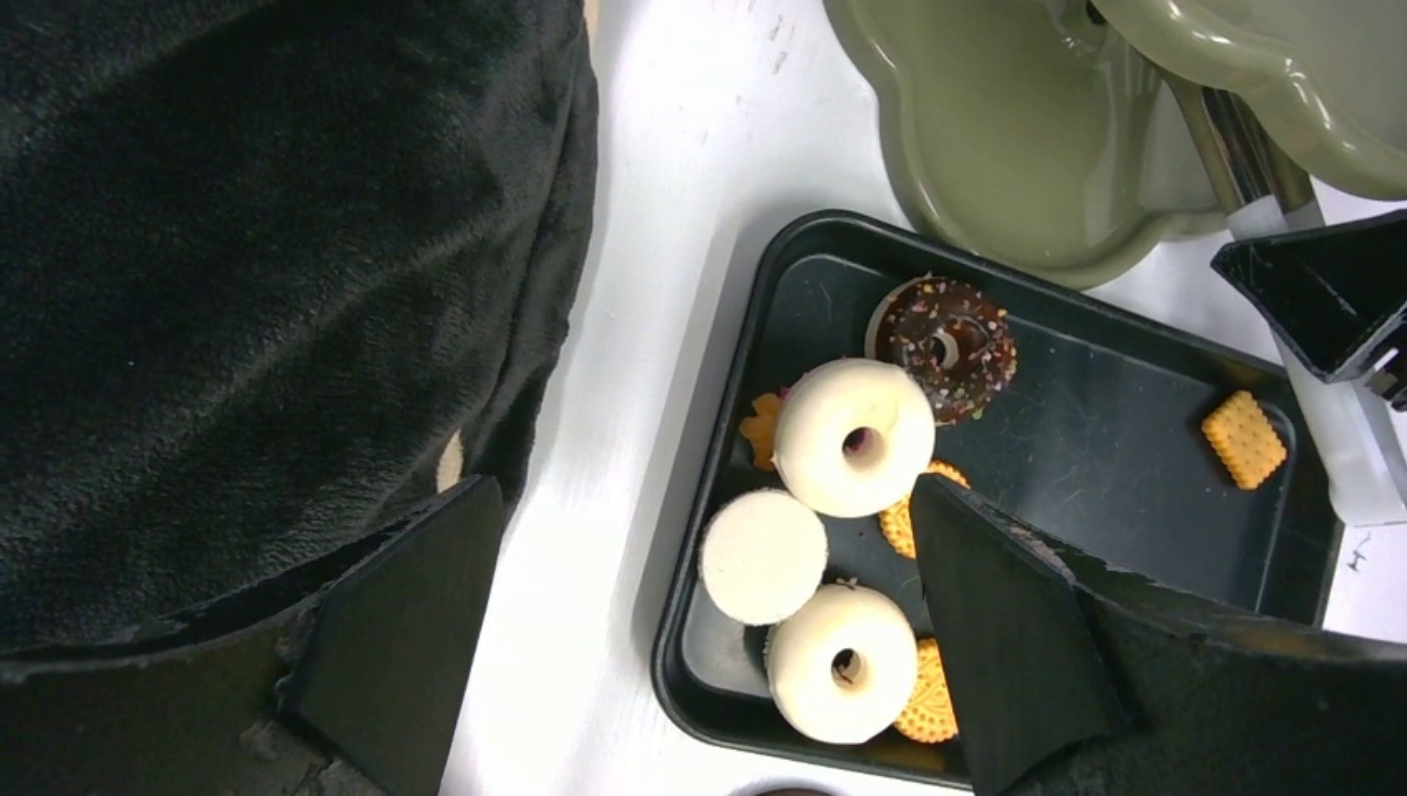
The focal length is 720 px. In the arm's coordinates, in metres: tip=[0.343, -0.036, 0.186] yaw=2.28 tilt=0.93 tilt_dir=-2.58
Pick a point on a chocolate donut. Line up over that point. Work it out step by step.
Chocolate donut: pixel (939, 332)
Where the gripper would land: (634, 453)
Gap right in the image ≈ 0.136 m
Gap up in the image ≈ 0.054 m
Image right, in the arm's axes = (cos(yaw), sin(yaw)) = (cos(2.28), sin(2.28)) = (-0.651, 0.759)
Image up, in the arm's axes = (-sin(yaw), cos(yaw)) = (-0.759, -0.651)
Move = gap right · image right + gap up · image up = 0.136 · (-0.651, 0.759) + 0.054 · (-0.759, -0.651) = (-0.130, 0.068) m
New position = tip + move = (0.343, -0.036) + (-0.130, 0.068) = (0.213, 0.032) m
Length of the move = √((-0.130)² + 0.068²) = 0.147 m
Lined up before moving (within 0.02 m)? 0.147 ≥ 0.02, so no
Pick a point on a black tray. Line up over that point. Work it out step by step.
Black tray: pixel (1087, 455)
Where the gripper would land: (634, 453)
Gap right in the image ≈ 0.235 m
Gap up in the image ≈ -0.004 m
Image right, in the arm's axes = (cos(yaw), sin(yaw)) = (cos(2.28), sin(2.28)) = (-0.651, 0.759)
Image up, in the arm's axes = (-sin(yaw), cos(yaw)) = (-0.759, -0.651)
Move = gap right · image right + gap up · image up = 0.235 · (-0.651, 0.759) + (-0.004) · (-0.759, -0.651) = (-0.150, 0.181) m
New position = tip + move = (0.343, -0.036) + (-0.150, 0.181) = (0.193, 0.145) m
Length of the move = √((-0.150)² + 0.181²) = 0.235 m
Lined up before moving (within 0.02 m)? 0.235 ≥ 0.02, so no
